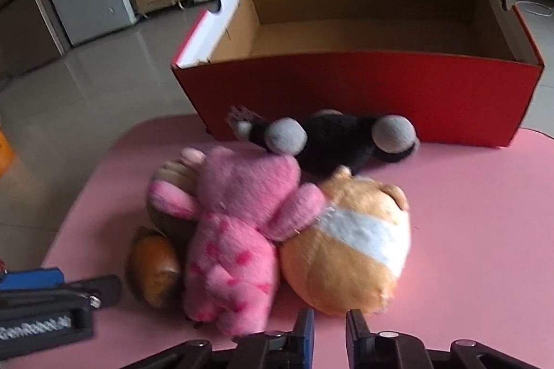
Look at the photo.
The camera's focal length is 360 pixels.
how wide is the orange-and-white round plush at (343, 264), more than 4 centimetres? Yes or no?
Yes
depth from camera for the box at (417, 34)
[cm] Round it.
Approximately 38 centimetres.
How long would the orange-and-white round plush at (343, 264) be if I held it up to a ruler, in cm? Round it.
My estimate is 9 centimetres.
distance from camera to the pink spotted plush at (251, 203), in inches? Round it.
9 inches or so.
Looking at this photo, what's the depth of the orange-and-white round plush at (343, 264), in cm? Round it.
I'd say 21 centimetres.
